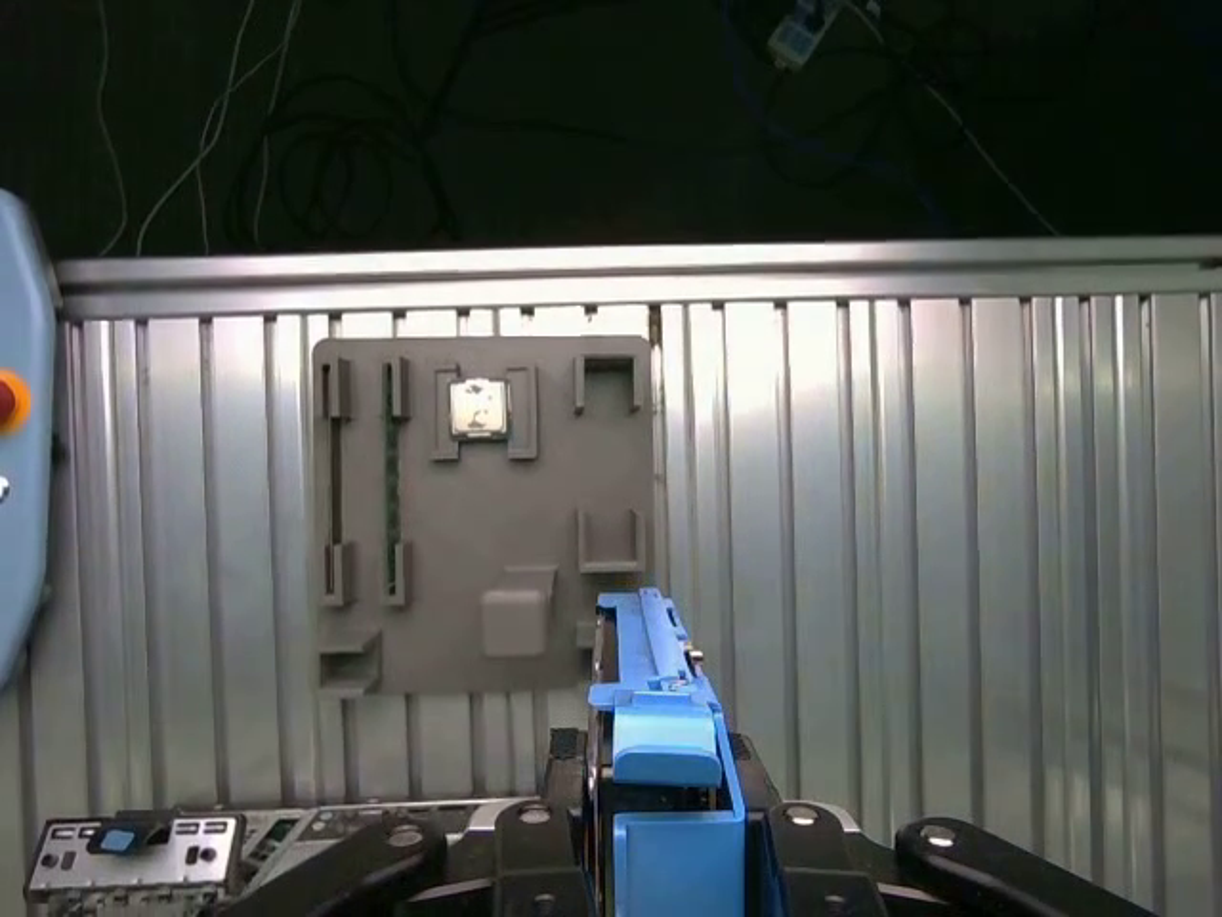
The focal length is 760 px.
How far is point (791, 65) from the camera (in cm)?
128.8
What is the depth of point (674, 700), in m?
0.134
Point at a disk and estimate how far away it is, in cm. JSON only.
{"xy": [640, 660], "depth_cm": 16.9}
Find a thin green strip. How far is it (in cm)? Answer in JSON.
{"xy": [392, 503], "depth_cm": 45.4}
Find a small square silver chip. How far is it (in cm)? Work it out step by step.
Pixel: (474, 407)
Edges: (478, 379), (478, 438)
Apparent span = 438 - 379 = 59 px
Real span ≈ 3.5 cm
Distance from the camera = focal length · real span / apparent span = 760 · 3.5 / 59 = 45.1 cm
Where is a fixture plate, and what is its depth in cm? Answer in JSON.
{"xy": [449, 575], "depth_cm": 46.1}
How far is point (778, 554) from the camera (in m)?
0.477
